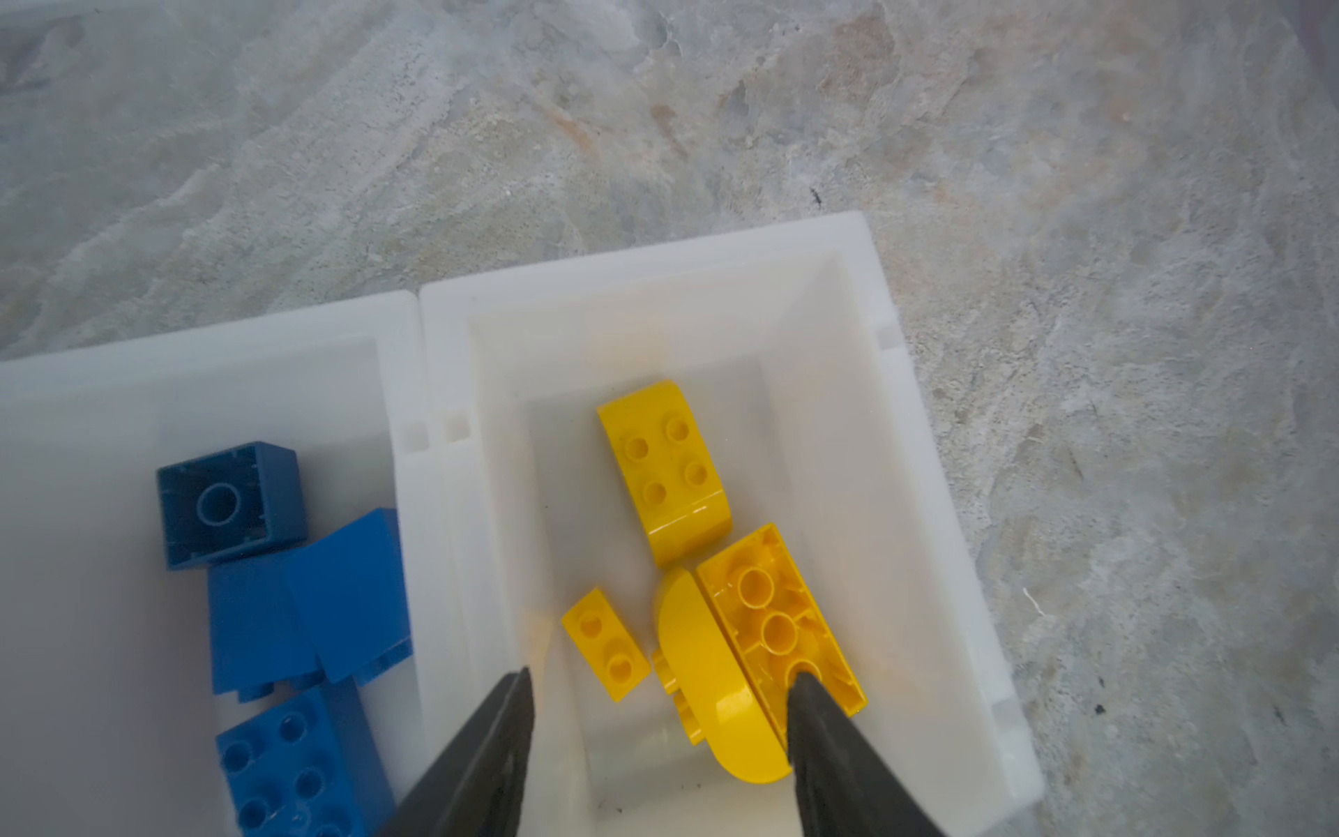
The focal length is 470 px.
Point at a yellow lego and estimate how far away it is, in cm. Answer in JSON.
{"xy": [671, 478], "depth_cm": 16.9}
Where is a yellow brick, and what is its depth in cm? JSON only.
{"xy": [778, 635], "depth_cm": 16.2}
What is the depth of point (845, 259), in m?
0.127
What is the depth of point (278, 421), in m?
0.150
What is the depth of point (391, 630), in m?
0.143
